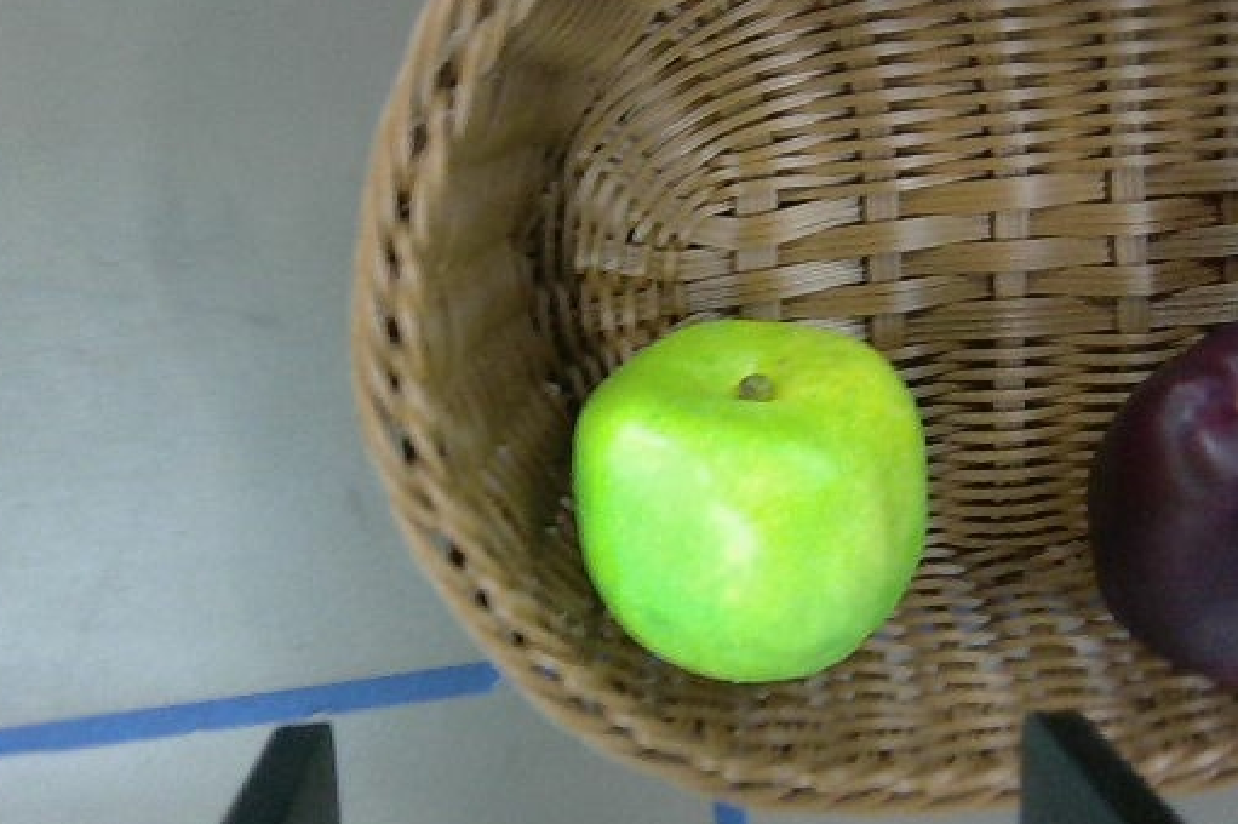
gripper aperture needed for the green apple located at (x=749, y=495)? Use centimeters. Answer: ~7.9 cm
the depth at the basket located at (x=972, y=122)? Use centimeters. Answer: ~28.5 cm
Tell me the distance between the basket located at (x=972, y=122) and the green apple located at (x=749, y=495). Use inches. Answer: ~4.7 in
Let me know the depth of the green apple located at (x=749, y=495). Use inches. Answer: ~9.3 in
